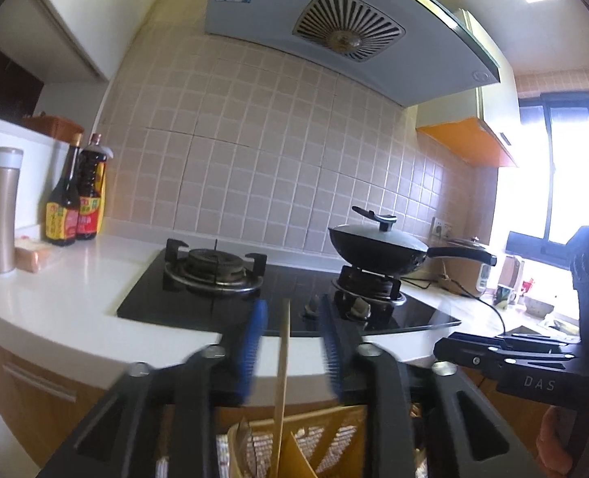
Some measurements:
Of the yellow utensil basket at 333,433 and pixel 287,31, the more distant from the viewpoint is pixel 287,31.
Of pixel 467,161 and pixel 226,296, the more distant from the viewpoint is pixel 467,161.
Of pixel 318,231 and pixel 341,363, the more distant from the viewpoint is pixel 318,231.
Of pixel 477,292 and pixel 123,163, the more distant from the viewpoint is pixel 477,292.
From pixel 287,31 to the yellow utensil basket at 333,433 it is 100.2 centimeters.
